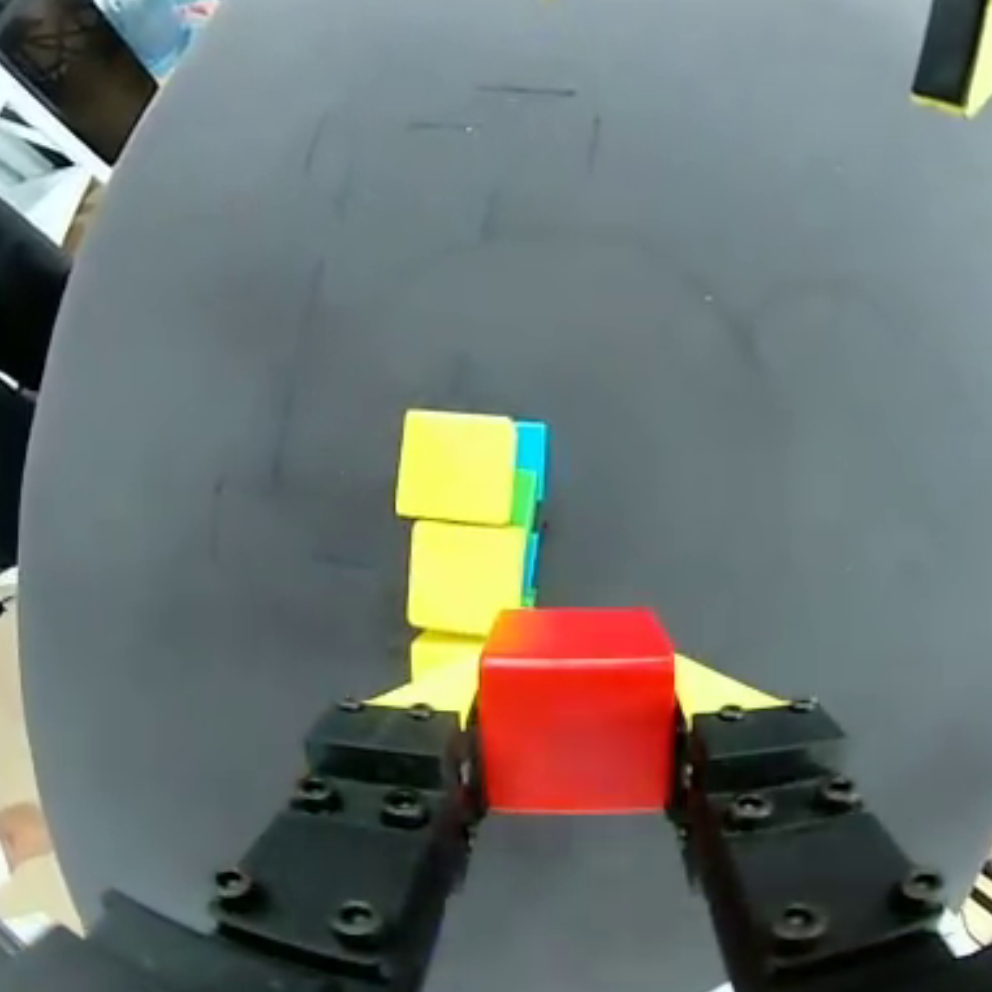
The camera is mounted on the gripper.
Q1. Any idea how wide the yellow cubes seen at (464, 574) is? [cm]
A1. Approx. 3.5 cm

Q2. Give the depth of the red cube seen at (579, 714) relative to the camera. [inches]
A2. Approx. 3.2 in

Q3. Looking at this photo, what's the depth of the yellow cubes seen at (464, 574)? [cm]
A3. Approx. 14.8 cm

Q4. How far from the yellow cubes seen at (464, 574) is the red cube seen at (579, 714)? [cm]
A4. Approx. 7.3 cm

